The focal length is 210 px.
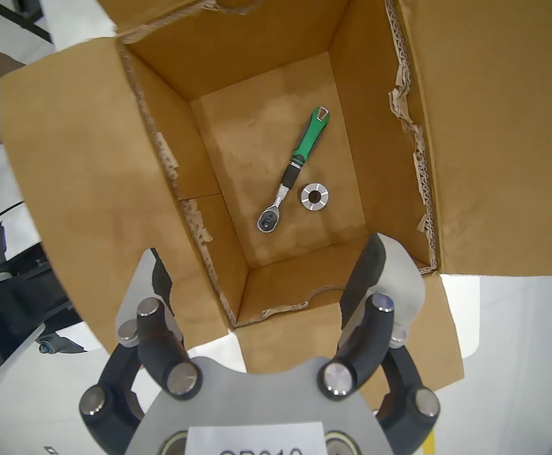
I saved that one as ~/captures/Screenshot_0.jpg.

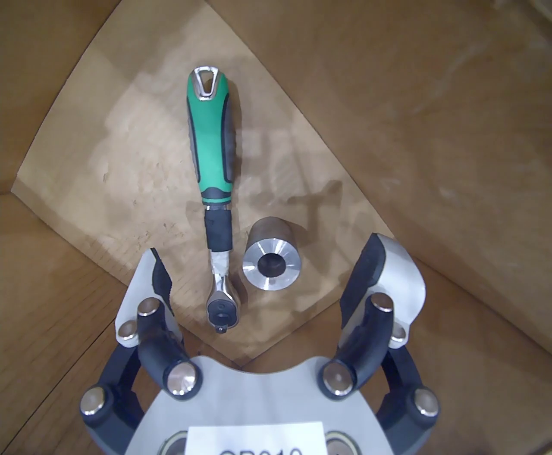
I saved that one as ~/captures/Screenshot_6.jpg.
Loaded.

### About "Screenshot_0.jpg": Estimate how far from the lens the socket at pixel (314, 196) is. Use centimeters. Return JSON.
{"value_cm": 31.0}

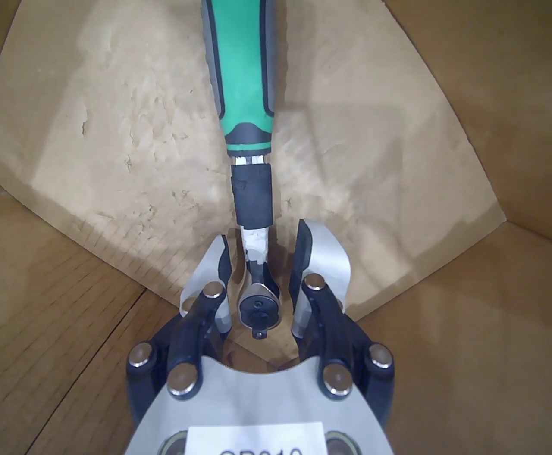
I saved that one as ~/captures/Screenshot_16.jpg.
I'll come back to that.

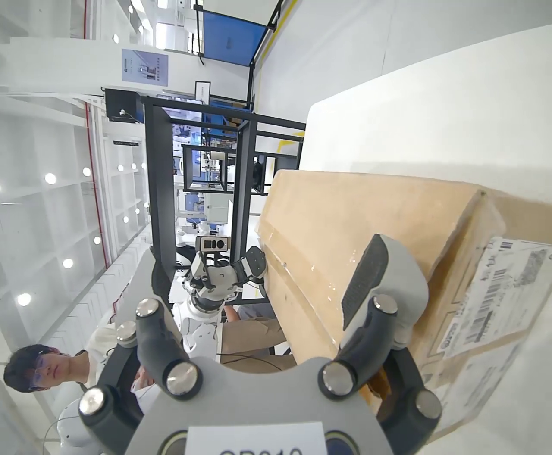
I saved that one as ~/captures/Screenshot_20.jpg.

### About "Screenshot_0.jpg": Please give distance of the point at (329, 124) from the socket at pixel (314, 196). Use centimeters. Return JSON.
{"value_cm": 11.7}

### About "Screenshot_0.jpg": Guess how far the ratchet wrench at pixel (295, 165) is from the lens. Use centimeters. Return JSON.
{"value_cm": 32.0}

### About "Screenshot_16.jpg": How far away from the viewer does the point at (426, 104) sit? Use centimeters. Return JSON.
{"value_cm": 10.2}

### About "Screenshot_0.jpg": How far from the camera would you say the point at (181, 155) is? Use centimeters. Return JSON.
{"value_cm": 22.8}

